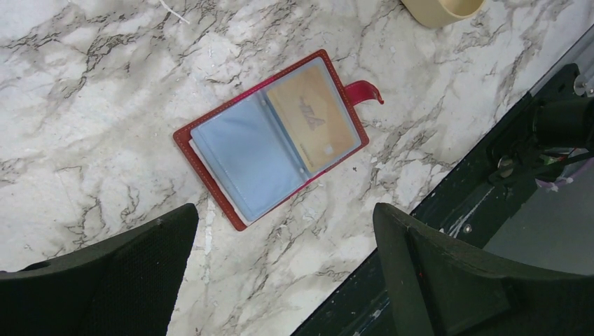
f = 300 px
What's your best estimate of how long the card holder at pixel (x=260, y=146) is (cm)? roughly 16.5 centimetres
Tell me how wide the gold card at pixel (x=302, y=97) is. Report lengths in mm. roughly 56 millimetres
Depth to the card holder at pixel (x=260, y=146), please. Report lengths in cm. roughly 26.7 centimetres
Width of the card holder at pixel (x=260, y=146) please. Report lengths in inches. roughly 3.9 inches
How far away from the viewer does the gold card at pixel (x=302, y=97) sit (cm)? roughly 27.5 centimetres
